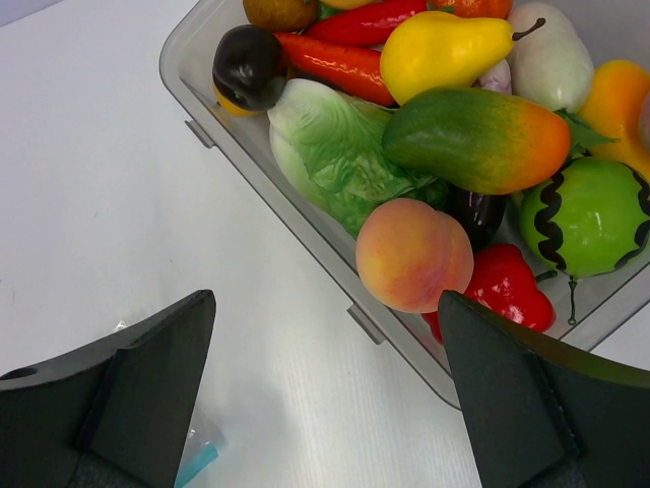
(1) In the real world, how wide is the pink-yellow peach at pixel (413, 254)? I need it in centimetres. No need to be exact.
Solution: Approx. 8 centimetres
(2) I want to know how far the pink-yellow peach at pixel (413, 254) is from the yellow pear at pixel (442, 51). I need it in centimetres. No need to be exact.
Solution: Approx. 15 centimetres
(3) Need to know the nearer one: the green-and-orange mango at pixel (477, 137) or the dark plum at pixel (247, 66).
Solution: The green-and-orange mango
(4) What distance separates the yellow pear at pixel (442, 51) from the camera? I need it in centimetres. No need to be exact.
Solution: Approx. 28 centimetres
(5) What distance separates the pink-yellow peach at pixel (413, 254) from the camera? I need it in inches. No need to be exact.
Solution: Approx. 10 inches
